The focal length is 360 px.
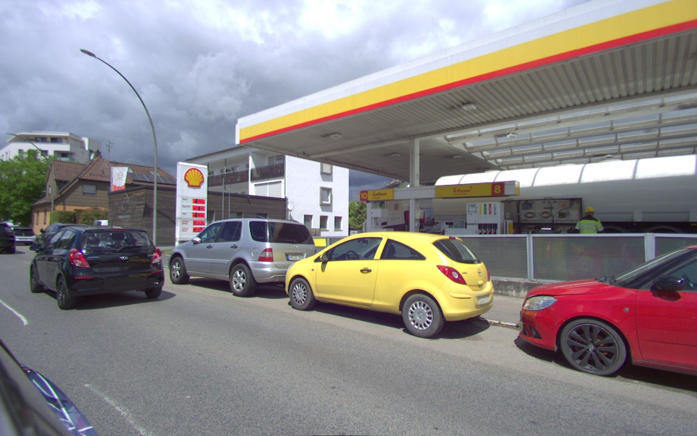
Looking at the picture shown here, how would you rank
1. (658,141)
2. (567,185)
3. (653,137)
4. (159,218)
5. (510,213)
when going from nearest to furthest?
(567,185) → (510,213) → (653,137) → (658,141) → (159,218)

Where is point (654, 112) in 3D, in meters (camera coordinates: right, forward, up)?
(10.13, 11.78, 3.30)

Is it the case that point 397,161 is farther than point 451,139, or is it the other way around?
point 397,161

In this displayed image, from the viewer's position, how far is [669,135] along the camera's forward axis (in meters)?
14.7

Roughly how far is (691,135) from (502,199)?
8466 millimetres

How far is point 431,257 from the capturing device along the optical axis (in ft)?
16.9

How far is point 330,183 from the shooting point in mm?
34672

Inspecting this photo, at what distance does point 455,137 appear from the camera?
15.9 meters

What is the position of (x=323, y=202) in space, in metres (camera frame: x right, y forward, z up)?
(-1.82, 34.30, 1.32)

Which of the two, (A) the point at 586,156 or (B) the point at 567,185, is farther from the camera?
(A) the point at 586,156

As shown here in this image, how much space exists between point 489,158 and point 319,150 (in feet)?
30.2

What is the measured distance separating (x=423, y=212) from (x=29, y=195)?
159ft

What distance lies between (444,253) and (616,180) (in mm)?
9864

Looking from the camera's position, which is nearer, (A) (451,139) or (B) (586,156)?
(A) (451,139)

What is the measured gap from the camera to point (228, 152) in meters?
36.3

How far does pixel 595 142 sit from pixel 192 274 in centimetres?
1758

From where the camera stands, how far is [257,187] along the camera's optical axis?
109 ft

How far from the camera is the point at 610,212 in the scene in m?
11.6

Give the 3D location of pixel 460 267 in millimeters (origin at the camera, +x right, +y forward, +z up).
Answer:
(1628, 5017, -686)

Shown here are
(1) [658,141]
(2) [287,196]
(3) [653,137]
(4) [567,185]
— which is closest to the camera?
(4) [567,185]

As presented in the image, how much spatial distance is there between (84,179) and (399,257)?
4348 centimetres

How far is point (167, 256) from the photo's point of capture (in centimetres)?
673

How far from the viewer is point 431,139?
48.9 ft
